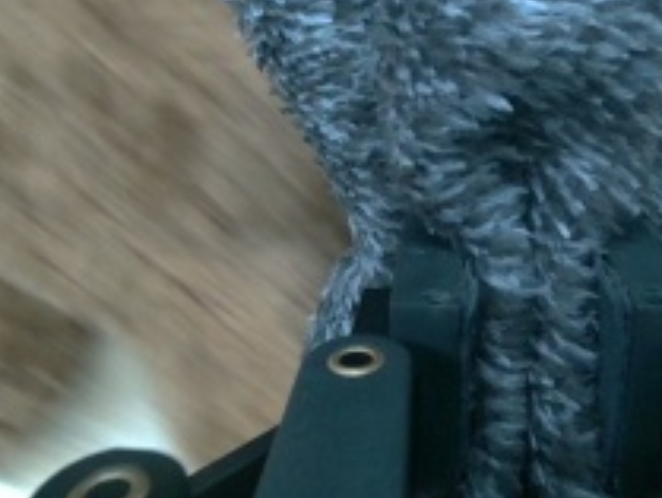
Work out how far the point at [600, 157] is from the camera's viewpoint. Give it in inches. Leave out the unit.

3.2

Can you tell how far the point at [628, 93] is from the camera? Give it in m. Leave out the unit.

0.078

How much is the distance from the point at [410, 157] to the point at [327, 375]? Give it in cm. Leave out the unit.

2.9

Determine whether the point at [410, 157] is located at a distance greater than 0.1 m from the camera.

No

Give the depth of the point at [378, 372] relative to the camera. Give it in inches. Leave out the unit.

2.7

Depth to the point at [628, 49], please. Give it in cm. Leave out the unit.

7.6

